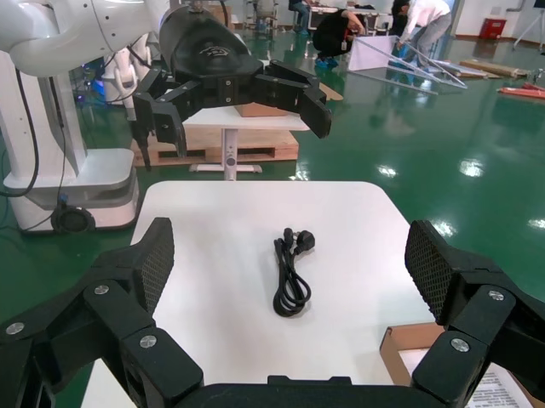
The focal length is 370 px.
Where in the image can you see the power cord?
(291, 272)

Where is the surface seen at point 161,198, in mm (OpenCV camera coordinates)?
(-240, -12, 801)

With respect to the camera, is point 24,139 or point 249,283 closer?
point 249,283

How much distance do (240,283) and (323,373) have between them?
197 millimetres

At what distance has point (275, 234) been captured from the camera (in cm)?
70.9

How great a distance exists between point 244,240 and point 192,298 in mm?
158

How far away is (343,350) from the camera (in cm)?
50.4

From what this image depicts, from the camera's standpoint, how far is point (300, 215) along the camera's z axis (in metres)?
0.762

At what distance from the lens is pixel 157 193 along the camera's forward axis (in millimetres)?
817

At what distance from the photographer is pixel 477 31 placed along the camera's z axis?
582.7cm

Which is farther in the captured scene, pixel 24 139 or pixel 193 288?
pixel 24 139

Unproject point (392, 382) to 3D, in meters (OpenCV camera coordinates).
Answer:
(0.153, 0.228, 0.468)

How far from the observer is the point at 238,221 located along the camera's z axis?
2.431 ft

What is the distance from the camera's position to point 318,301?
22.66 inches

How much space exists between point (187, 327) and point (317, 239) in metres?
0.288

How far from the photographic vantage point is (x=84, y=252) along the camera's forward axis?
161.7 cm

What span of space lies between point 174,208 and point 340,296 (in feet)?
1.269

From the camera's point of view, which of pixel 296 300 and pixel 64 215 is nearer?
pixel 296 300
